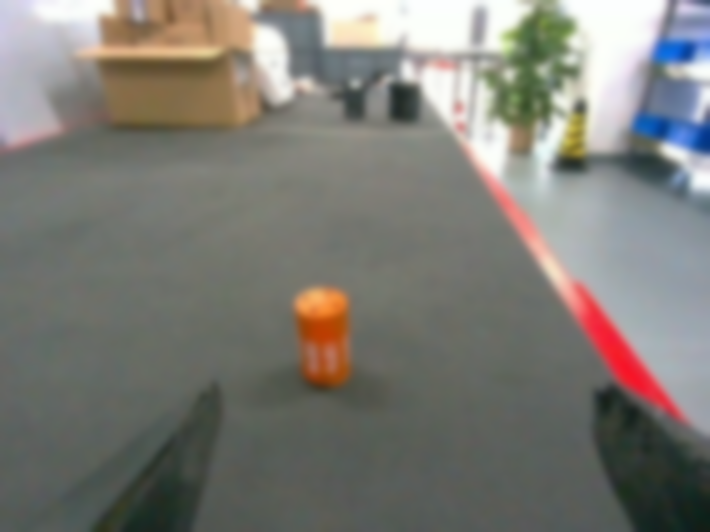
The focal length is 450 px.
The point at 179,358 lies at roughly 17.0 inches from the camera.
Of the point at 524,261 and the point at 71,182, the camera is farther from the point at 71,182.
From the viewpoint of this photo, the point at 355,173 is 40.0 inches away.
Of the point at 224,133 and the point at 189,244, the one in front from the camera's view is the point at 189,244.
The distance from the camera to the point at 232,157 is 44.7 inches.
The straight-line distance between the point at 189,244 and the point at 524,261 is 19.4 inches.
